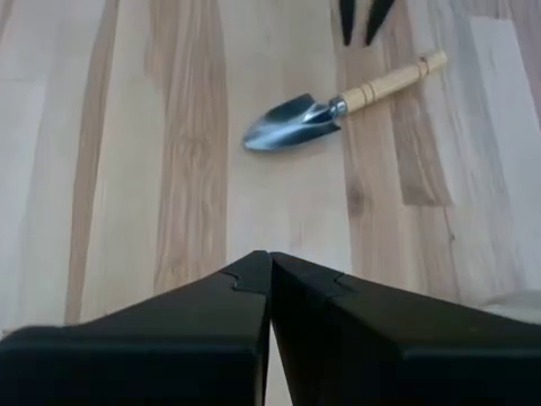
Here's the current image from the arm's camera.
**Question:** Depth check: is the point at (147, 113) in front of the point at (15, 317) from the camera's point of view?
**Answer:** No.

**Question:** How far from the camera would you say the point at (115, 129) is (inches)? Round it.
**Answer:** 10

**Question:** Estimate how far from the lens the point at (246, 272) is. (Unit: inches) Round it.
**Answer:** 3

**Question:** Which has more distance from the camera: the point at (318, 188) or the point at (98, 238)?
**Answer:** point at (318, 188)

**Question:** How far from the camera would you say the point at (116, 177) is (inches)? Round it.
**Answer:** 10

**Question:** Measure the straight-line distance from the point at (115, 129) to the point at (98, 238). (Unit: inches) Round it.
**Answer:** 3

